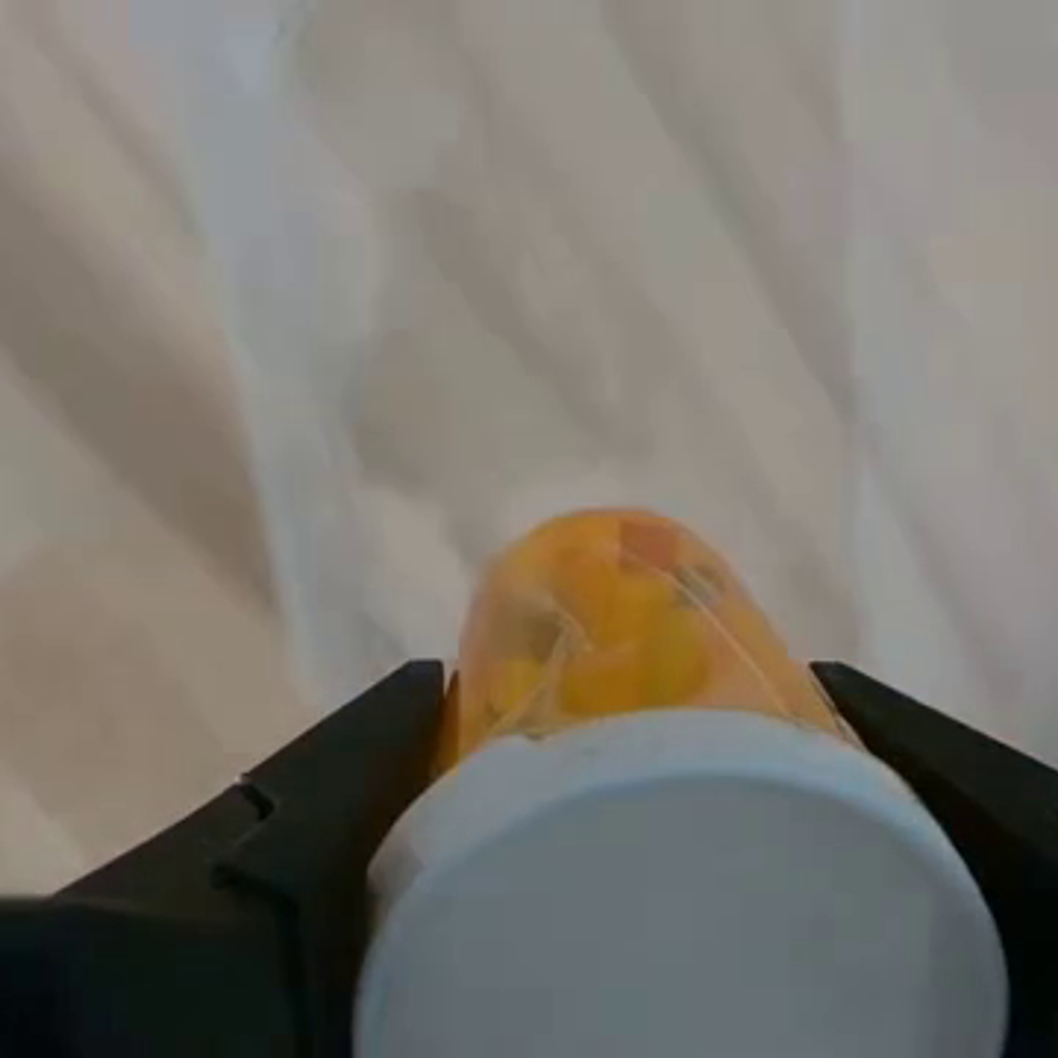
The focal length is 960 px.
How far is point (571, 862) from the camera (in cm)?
6.8
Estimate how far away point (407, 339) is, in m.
0.21
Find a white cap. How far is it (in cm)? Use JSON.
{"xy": [674, 886], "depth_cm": 6.9}
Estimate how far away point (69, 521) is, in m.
0.21
